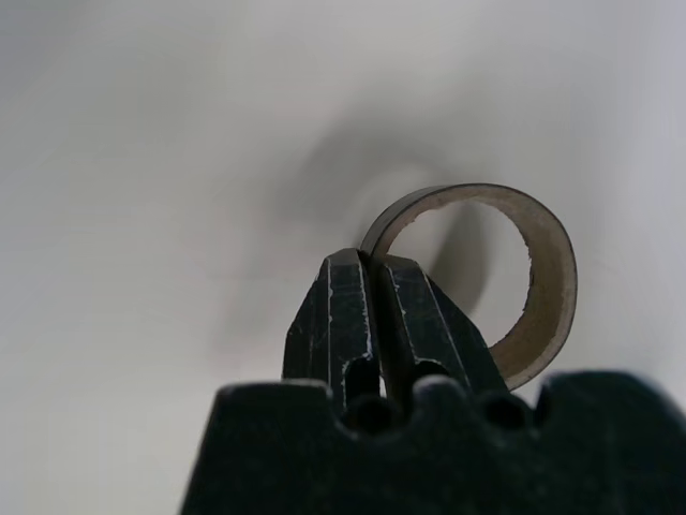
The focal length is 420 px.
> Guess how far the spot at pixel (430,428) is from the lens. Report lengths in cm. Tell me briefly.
Around 5.5 centimetres.
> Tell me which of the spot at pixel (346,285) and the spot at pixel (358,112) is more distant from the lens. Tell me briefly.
The spot at pixel (358,112) is deeper.
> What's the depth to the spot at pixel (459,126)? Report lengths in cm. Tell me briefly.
That's 11.3 centimetres.
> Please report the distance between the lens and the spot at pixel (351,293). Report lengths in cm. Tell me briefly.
Its depth is about 7.9 centimetres.
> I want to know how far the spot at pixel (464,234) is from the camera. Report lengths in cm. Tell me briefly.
It's 12.0 centimetres away.
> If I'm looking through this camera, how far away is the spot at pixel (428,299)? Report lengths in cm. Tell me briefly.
The depth is 7.8 centimetres.
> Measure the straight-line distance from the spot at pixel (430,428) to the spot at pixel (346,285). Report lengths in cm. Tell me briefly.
Around 3.5 centimetres, point to point.
